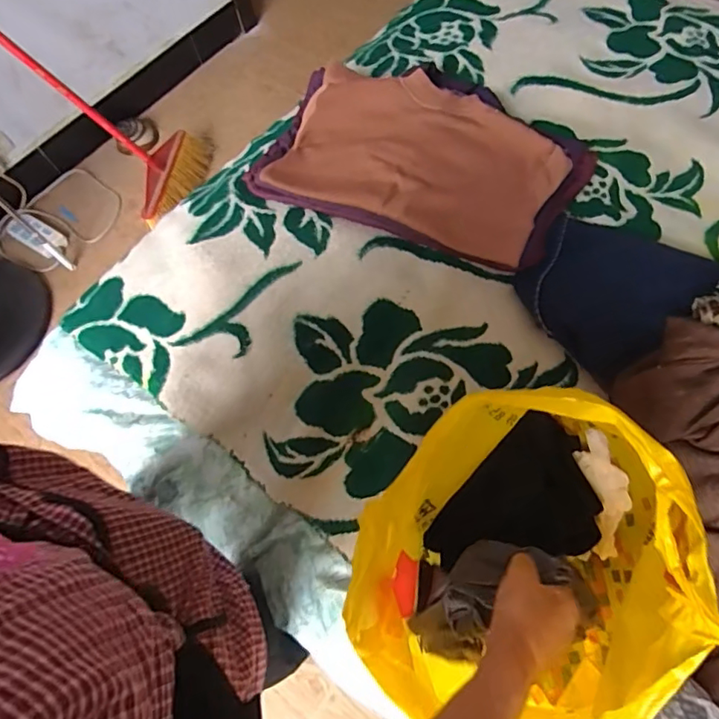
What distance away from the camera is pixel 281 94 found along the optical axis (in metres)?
1.795

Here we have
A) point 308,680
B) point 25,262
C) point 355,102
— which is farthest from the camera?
point 25,262

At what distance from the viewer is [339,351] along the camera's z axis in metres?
0.807

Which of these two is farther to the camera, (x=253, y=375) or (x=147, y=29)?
(x=147, y=29)

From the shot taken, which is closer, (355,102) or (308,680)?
(355,102)

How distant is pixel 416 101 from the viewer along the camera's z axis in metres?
0.914

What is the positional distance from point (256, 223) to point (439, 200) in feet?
1.042

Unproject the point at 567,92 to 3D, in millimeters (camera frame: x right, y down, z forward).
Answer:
(411, -528, 969)

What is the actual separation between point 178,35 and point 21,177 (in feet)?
2.188

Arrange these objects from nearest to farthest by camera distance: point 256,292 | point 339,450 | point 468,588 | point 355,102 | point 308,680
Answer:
1. point 468,588
2. point 339,450
3. point 256,292
4. point 355,102
5. point 308,680

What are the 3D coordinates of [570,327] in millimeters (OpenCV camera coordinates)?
(304, -46, 737)

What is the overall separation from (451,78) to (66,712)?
1088 millimetres

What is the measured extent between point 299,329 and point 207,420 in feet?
0.605

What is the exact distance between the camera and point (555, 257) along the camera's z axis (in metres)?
0.799

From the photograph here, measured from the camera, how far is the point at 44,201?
1.639 m

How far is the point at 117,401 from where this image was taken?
2.813ft

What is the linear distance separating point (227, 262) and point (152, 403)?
246mm

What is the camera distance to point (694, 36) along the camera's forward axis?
0.996 meters

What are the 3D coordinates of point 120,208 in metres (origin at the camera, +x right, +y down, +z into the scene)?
(-0.716, -0.461, 1.645)

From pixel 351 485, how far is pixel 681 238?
0.690 metres

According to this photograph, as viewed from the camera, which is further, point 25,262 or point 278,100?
point 278,100

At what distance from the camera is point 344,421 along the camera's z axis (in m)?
0.773

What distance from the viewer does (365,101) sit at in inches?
36.39
